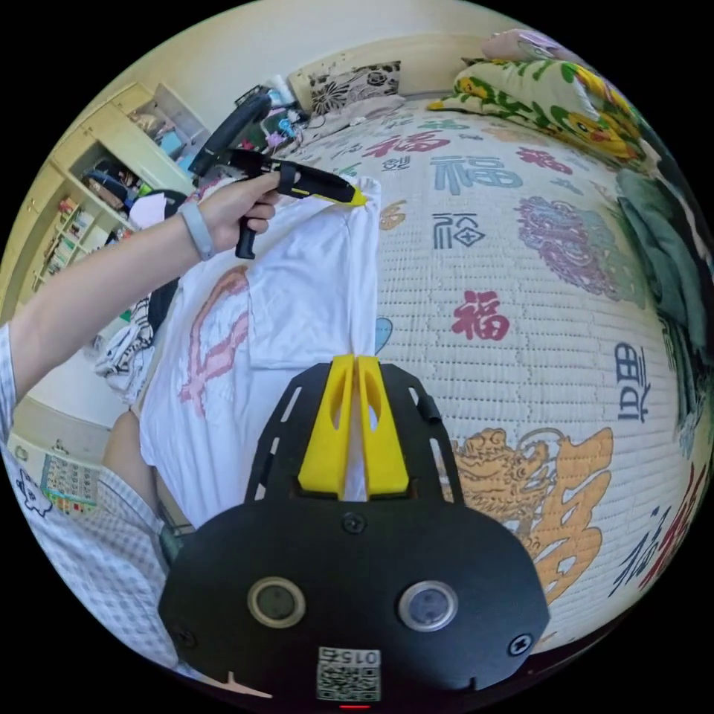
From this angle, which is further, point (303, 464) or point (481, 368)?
point (481, 368)

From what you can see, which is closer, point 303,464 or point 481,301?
point 303,464

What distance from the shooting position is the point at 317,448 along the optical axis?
0.069m

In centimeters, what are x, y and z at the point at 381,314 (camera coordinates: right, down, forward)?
(2.1, -4.8, 20.2)

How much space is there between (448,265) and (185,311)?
1.929ft

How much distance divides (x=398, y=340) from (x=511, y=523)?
181 mm

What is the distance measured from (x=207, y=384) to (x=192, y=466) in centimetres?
13.7

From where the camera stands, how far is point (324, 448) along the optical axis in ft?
0.228

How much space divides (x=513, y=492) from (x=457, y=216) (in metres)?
0.296

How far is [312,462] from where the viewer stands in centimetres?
6.5

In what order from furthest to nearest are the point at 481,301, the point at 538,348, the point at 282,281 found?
1. the point at 282,281
2. the point at 481,301
3. the point at 538,348

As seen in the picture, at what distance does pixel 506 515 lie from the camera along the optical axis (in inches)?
4.24

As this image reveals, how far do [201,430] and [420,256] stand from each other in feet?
1.232

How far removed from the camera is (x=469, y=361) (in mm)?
156

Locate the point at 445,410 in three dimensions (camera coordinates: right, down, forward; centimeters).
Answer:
(6.5, 3.6, 15.1)

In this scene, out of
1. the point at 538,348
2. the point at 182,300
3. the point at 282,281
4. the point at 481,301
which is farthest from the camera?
the point at 182,300

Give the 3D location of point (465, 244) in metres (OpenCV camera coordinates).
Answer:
(0.116, -0.132, 0.191)

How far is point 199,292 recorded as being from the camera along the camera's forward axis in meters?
0.414

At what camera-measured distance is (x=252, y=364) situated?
0.761ft

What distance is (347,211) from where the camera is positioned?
0.259m

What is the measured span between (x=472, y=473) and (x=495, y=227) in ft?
0.840

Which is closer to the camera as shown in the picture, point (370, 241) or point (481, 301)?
point (481, 301)

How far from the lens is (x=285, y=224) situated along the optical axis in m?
0.343
